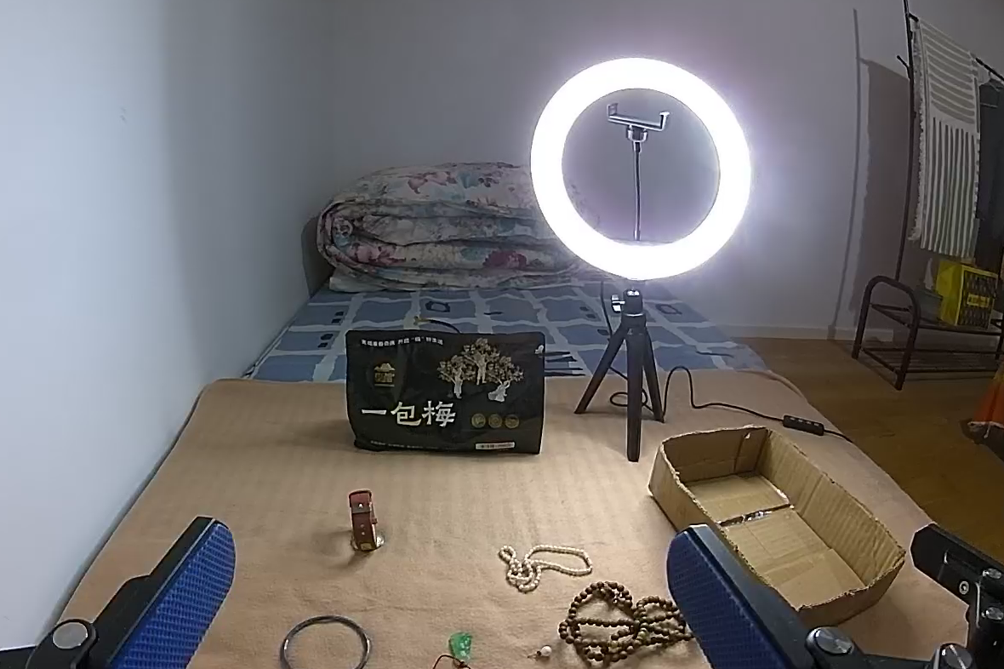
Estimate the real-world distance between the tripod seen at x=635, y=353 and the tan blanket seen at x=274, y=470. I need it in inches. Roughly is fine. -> 18 inches.
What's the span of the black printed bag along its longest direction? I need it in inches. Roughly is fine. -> 9 inches.
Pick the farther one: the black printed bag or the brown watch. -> The black printed bag.
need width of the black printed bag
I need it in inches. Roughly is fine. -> 6 inches.
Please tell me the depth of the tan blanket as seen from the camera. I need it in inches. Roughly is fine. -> 23 inches.
